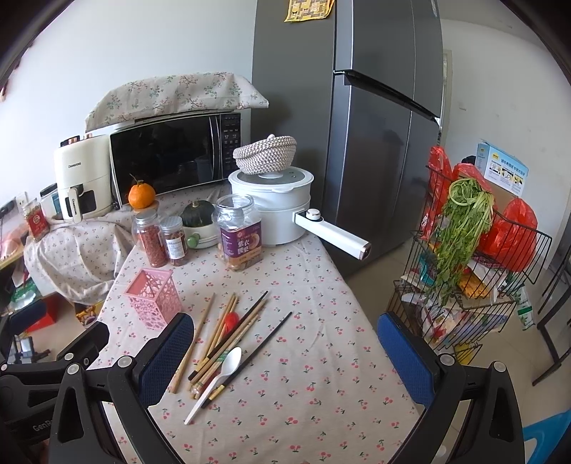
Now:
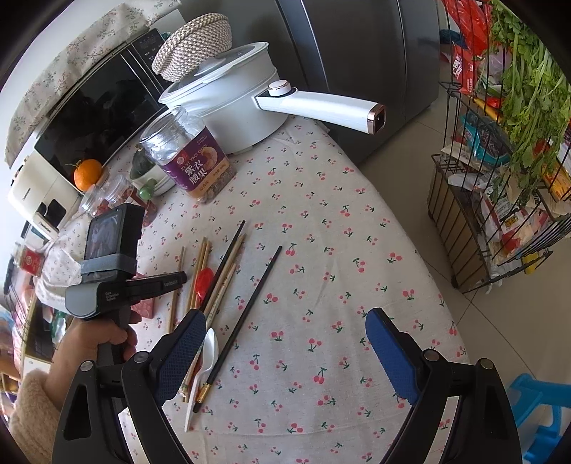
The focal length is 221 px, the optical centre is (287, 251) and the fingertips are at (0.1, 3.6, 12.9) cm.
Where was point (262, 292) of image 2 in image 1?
[276, 335]
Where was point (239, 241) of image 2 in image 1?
[262, 303]
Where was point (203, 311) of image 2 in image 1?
[228, 338]
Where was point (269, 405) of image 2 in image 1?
[272, 405]
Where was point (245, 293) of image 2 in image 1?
[263, 333]
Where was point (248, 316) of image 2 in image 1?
[264, 347]
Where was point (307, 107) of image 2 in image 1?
[326, 233]
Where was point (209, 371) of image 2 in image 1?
[227, 376]
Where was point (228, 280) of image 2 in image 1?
[251, 323]
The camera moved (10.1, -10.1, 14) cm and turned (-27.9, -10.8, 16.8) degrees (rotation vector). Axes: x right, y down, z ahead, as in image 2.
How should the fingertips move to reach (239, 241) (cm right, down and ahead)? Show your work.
Same point in image 1: (262, 303)
Lens distortion: small
Without the rotation = (262, 303) rotated by (27.9, 10.8, -16.8) degrees = (304, 193)
Shift in x = 304 − 239 = 65 px
Pixels from centre = 304 − 287 = 17 px
Depth = (focal length × move right − pixels from centre × move ahead) ÷ shift = (221 × 10.1 − 17 × 14) ÷ 65 = (2232.1 − 238) ÷ 65 = 1994.1 ÷ 65 = 30.7 cm
Right of the camera = (x − centre x) × depth ÷ focal length = (239 − 287) × 30.7 ÷ 221 = -6.7 cm
Down from the camera = (y − centre y) × depth ÷ focal length = (241 − 251) × 30.7 ÷ 221 = -1.4 cm
Offset = (right, down, depth) − fingertips = (-6.7, -1.4, 30.7) − (0.1, 3.6, 12.9) = (-6.8, -5.0, 17.8) cm
Would the fingertips close on that exact spot? no
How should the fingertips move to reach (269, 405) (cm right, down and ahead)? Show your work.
Same point in image 1: (272, 405)
Lens distortion: noticeable, but triangulation still works here
Without the rotation = (272, 405) rotated by (27.9, 10.8, -16.8) degrees = (337, 273)
Shift in y = 273 − 405 = -132 px
Pixels from centre = 273 − 251 = 22 px
Depth = (focal length × move down − pixels from centre × move ahead) ÷ shift = (221 × (-10.1) − 22 × 14) ÷ (-132) = (-2232.1 − 308) ÷ (-132) = -2540.1 ÷ (-132) = 19.2 cm
Right of the camera ≈ -1.9 cm
Down from the camera ≈ 16.4 cm
Offset = (right, down, depth) − fingertips = (-1.9, 16.4, 19.2) − (0.1, 3.6, 12.9) = (-2.0, 12.8, 6.3) cm
Would the fingertips close on that exact spot? no
